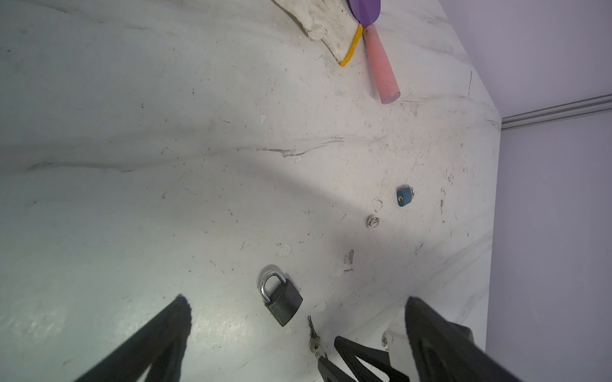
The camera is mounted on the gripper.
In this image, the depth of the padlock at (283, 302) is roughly 212 millimeters.
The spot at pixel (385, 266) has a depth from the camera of 329 millimeters.
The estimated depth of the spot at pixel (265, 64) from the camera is 220 millimeters.
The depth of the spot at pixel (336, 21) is 267 millimeters.
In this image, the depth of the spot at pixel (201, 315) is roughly 181 millimeters.
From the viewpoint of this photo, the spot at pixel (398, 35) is 363 millimeters away.
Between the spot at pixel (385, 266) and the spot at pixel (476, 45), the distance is 581 millimeters.
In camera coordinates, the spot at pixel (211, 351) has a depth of 185 millimeters.
